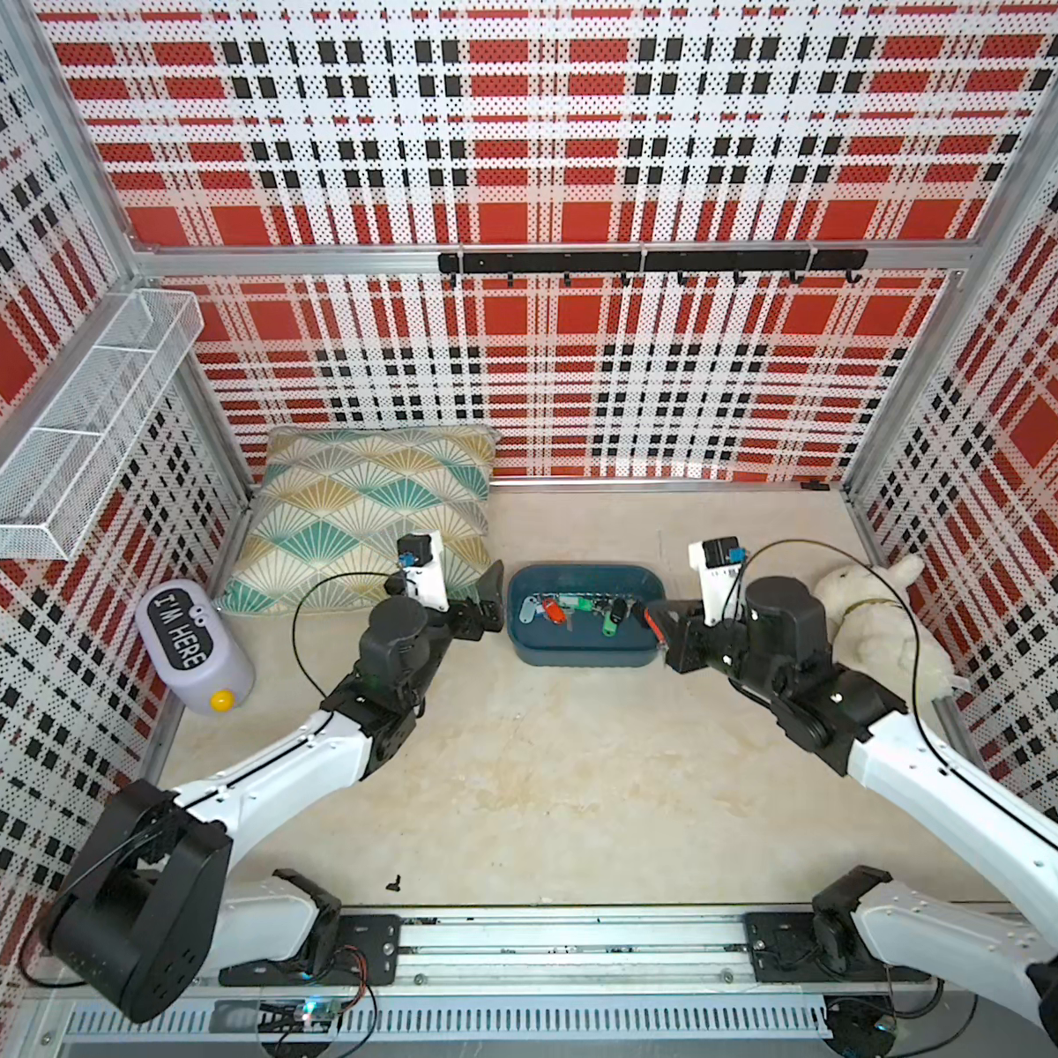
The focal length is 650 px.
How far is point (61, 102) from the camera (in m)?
0.759
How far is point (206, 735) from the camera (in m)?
0.916
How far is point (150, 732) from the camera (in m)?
0.974
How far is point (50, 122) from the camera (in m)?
0.765
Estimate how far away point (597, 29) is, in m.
0.728
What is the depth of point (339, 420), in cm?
118.4
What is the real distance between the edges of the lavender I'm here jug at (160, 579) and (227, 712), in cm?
23.3
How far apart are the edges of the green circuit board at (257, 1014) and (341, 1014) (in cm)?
11.4
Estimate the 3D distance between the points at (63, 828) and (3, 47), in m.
0.896
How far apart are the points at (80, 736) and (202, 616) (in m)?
0.203
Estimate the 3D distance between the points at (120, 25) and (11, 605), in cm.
65.9
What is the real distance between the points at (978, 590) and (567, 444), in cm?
70.4
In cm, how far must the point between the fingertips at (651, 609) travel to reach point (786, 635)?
22.3
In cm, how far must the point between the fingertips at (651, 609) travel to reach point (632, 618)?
26.0
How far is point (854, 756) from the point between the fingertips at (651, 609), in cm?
29.5
